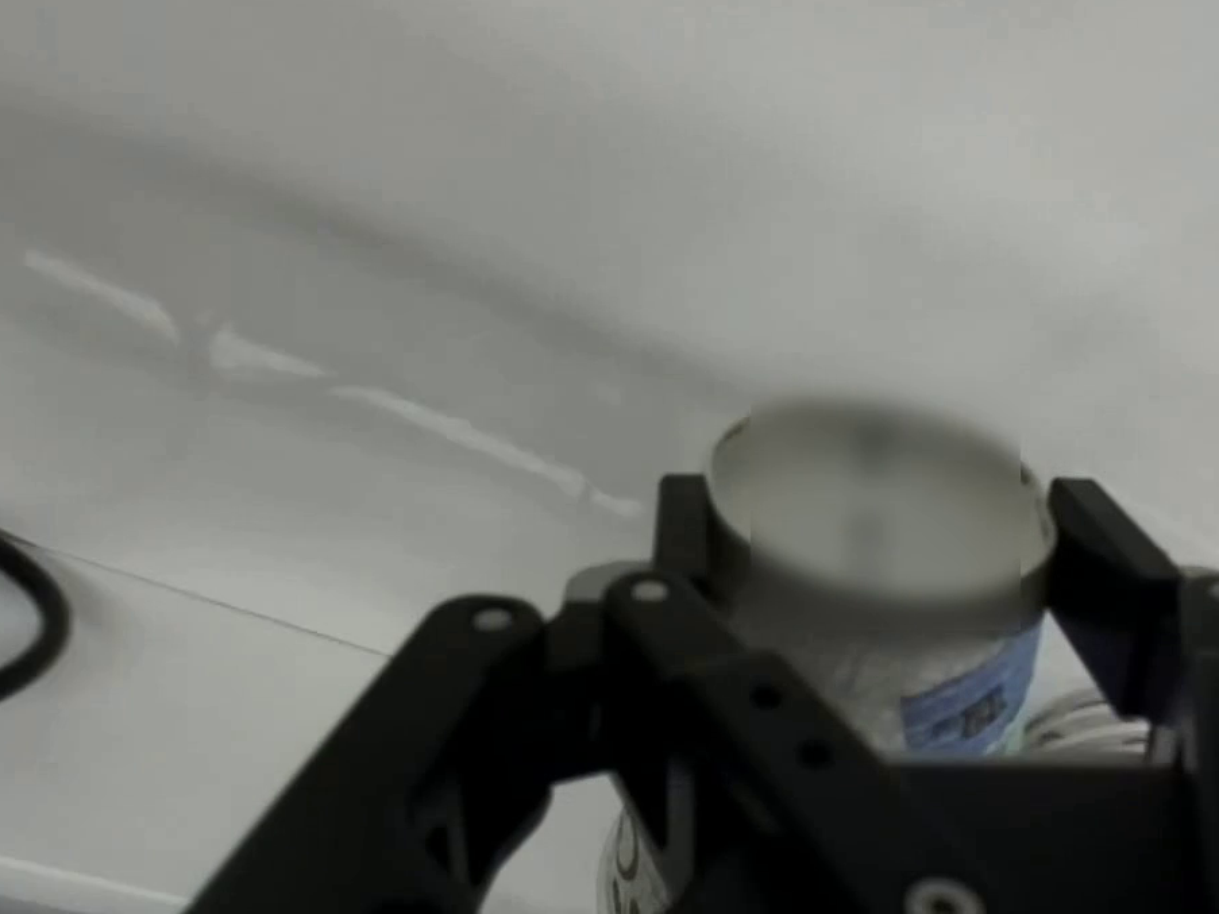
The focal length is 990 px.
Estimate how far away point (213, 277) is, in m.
0.273
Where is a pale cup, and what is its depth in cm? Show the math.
Position in the image: (847, 671)
Endpoints: (735, 554), (1043, 603)
Size in the image = √((1043 - 735)² + (603 - 554)²) = 312 px
Real size ≈ 4.9 cm
Distance = focal length · real size / size in the image = 990 · 4.9 / 312 = 15.5 cm
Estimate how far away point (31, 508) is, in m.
0.332
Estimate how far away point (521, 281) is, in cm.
27.2
